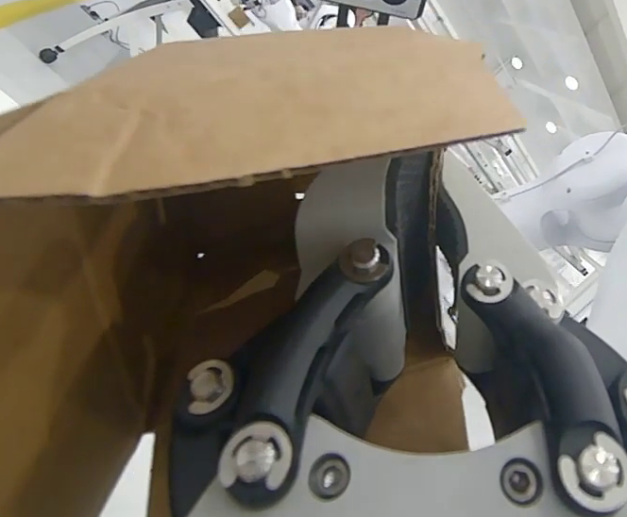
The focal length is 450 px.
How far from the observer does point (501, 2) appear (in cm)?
514.2

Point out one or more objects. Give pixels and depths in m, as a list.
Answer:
- thin carton wall (435, 186): 0.106 m

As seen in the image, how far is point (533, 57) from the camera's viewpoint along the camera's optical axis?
5.38m

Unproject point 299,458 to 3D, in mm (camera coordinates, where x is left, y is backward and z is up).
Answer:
(1, -70, -27)

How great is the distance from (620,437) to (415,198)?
64mm

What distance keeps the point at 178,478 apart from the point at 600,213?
19.31 inches

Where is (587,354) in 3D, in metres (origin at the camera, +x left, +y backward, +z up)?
(-0.046, -0.073, -0.017)

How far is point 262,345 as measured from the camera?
0.09 m

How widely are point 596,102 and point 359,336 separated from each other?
6.58 meters

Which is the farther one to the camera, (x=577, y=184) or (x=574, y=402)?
(x=577, y=184)

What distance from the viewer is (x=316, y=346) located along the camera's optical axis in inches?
3.24

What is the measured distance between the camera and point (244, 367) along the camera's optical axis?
85 millimetres

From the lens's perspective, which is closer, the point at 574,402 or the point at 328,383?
the point at 574,402

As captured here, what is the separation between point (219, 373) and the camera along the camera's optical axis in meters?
0.08

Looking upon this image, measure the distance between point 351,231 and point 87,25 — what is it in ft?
11.24

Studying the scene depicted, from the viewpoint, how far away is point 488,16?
5.49 m

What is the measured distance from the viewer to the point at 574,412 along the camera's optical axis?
0.06 metres
